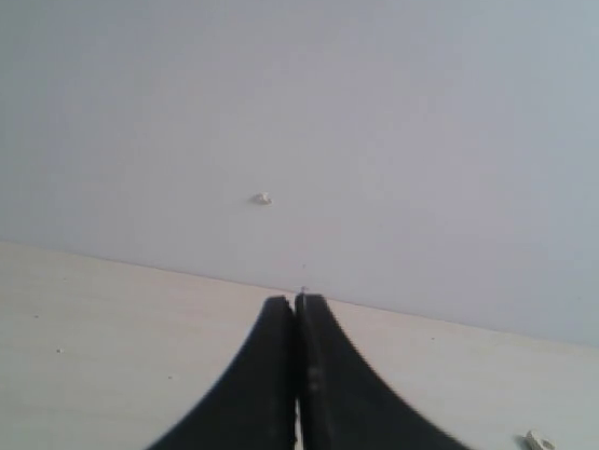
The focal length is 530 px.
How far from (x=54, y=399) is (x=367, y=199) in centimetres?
45.8

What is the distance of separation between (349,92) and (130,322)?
0.383m

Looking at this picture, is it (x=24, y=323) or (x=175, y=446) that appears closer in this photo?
(x=175, y=446)

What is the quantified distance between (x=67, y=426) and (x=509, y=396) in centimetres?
51.2

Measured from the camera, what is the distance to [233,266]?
0.742m

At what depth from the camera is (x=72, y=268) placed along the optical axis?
2.134 ft

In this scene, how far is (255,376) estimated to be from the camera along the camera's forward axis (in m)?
0.085

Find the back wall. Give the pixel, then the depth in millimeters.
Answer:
(376,87), 684 millimeters

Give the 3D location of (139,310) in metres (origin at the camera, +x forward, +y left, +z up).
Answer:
(0.604, 0.180, -0.096)

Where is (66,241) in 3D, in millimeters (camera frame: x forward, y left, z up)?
(681, 299, -20)

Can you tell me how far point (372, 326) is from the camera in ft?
2.464

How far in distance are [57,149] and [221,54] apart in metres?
0.229

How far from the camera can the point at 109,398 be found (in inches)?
18.04

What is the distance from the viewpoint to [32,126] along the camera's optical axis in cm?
62.0

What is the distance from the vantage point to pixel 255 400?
0.078 m

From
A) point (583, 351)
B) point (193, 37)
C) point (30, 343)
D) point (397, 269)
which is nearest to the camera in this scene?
point (30, 343)

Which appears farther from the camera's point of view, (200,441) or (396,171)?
(396,171)

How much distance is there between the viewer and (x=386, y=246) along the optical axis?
77.7cm
